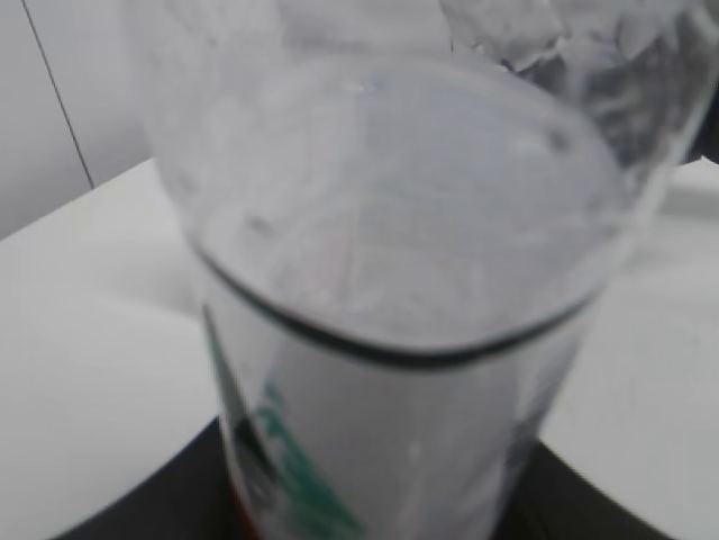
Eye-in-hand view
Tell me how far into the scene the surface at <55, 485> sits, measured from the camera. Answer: 21.1 centimetres
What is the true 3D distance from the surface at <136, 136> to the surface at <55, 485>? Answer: 38.1 centimetres
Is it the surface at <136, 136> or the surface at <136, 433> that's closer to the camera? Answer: the surface at <136, 433>
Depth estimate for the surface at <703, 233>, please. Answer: 33.9 centimetres
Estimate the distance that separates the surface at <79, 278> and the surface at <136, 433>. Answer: 14.0 centimetres
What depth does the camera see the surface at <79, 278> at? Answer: 33.3 centimetres
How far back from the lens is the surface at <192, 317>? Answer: 29.6 centimetres
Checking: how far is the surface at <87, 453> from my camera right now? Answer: 22.3 centimetres
